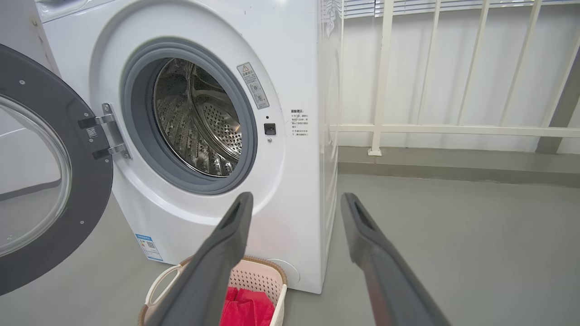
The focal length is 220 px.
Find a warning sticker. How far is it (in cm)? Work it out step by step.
Position in the image: (244, 68)
Edges: (242, 64), (265, 107)
Size in the image = sqrt((265 - 242)**2 + (107 - 64)**2) = 49 px
Physical size ~ 8.1 cm
Distance = focal length * physical size / size in the image = 220 * 8.1 / 49 = 36.4 cm
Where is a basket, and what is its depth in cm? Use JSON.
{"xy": [256, 275], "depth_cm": 52.4}
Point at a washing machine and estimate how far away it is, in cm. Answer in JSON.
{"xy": [184, 119], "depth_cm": 70.7}
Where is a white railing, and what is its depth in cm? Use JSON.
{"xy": [377, 128], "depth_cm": 107.1}
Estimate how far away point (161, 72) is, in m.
0.504
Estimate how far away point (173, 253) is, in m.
0.645
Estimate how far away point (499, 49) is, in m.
0.902
